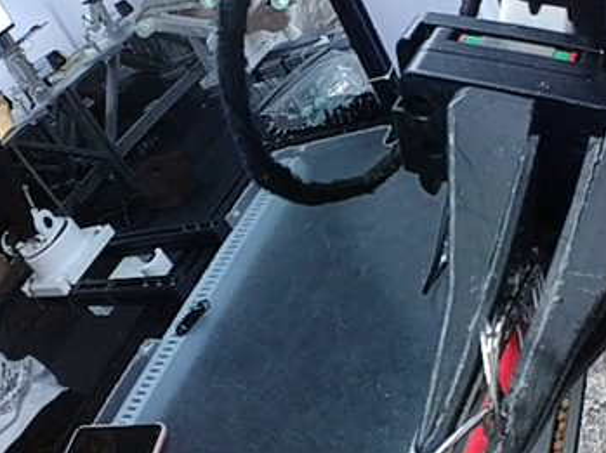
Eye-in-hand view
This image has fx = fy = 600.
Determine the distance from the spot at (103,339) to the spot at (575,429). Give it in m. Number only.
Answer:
0.65
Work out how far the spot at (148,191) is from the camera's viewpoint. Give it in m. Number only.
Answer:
3.13
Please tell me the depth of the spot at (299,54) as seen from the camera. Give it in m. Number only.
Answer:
1.25
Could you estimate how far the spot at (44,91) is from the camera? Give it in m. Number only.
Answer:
3.10
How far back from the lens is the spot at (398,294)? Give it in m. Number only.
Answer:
0.57
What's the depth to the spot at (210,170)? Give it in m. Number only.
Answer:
2.93
